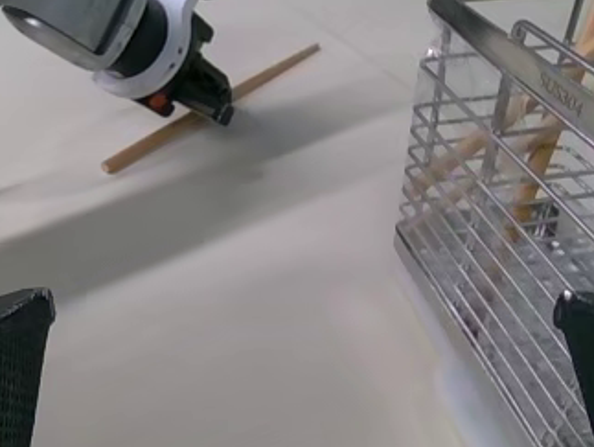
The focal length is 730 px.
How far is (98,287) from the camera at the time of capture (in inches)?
13.92

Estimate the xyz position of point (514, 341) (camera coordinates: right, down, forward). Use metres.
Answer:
(0.079, 0.044, 0.277)

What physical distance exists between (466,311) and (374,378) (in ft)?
0.156

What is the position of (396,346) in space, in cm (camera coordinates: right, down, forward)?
(4.4, 5.6, 33.3)

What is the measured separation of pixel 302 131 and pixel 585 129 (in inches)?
11.60

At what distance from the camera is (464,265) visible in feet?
1.008

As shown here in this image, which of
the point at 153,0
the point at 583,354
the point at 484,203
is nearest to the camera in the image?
the point at 583,354

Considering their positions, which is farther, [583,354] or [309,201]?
[309,201]

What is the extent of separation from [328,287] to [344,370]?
5.6cm

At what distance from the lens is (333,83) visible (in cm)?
55.2

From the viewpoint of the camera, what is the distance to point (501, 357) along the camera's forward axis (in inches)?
11.31

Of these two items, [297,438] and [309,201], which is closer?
[297,438]

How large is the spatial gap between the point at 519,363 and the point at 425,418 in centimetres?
4.5

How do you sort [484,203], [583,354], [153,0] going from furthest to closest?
[153,0] → [484,203] → [583,354]

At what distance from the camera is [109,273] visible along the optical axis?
363 mm

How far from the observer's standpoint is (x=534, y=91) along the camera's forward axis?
0.764ft

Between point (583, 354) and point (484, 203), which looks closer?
point (583, 354)

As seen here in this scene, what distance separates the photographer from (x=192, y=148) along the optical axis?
468 mm

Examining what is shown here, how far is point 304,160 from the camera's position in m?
0.462

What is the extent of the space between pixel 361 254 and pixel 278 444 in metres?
0.132

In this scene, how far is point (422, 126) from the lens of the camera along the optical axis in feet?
1.052

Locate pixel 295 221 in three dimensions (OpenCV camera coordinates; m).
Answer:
(-0.002, -0.001, 0.409)

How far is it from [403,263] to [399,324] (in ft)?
0.108
